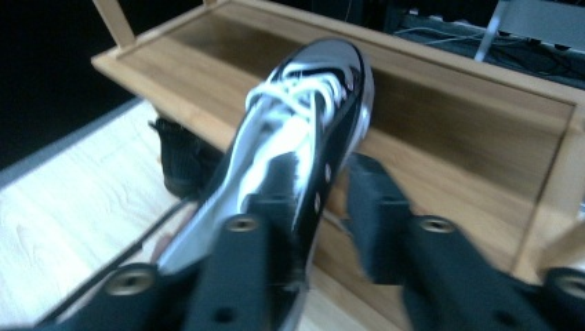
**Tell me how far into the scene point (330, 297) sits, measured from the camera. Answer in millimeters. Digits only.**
338

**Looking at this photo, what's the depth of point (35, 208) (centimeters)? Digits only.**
45.9

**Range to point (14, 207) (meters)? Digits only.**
0.465

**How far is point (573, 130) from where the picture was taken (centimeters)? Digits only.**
22.7

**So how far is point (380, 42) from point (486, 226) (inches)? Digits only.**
9.0

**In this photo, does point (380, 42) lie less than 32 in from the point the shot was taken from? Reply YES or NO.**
YES

